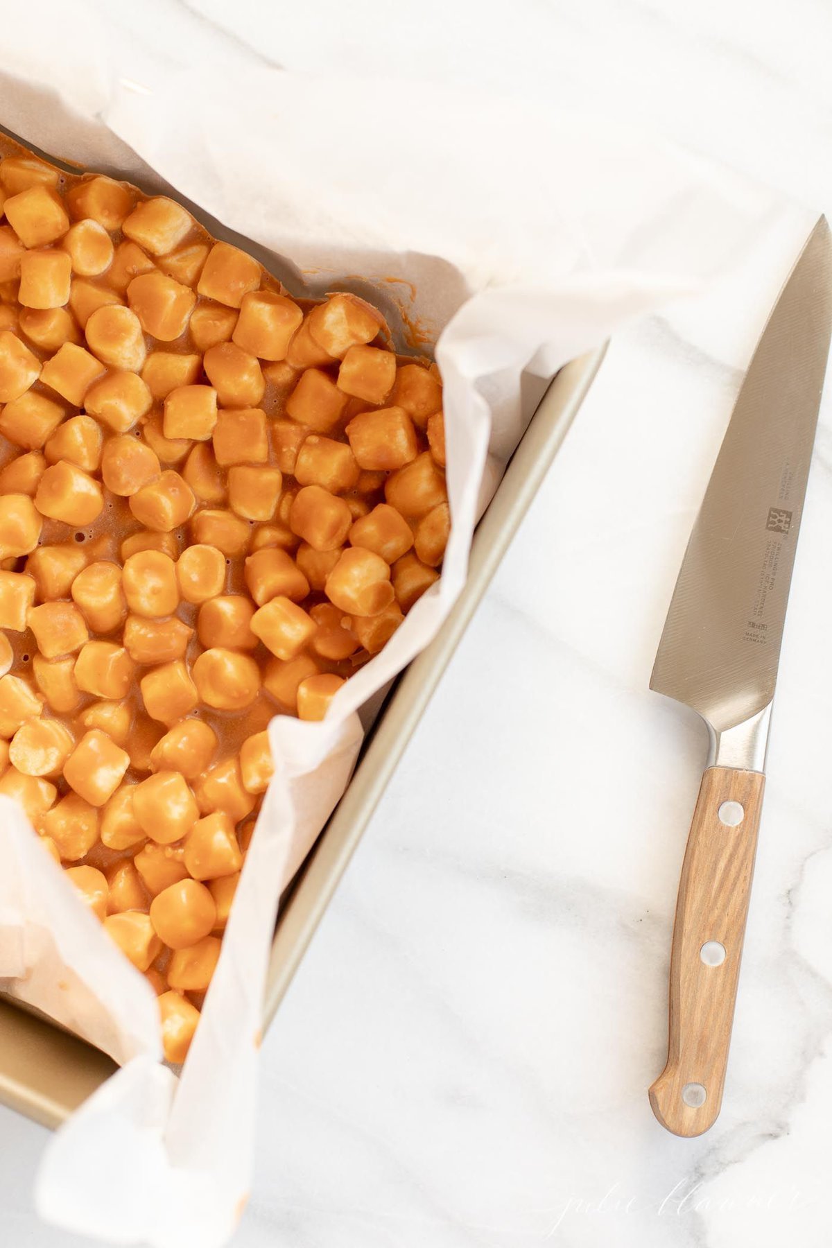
**Question:** Estimate how far from the lens the orange marshmallow at <165, 806> is.
**Answer:** Approx. 39.5cm

**Question:** What distance separates the knife handle at <702, 950> from the camera?
**Answer:** Approx. 42.8cm

**Question:** how far is it the orange marshmallow at <165, 806> to the knife handle at <702, 950>
**Answer:** Approx. 15.7cm

**Question:** is the point at <233, 803> behind the point at <824, 40> depth-wise
**Answer:** Nope

**Question:** Estimate the distance from the camera to the point at <40, 197>.
**Answer:** Approx. 40.5cm

**Question:** So how far away from us is the point at <702, 55> in this picture?
**Answer:** Approx. 45.6cm

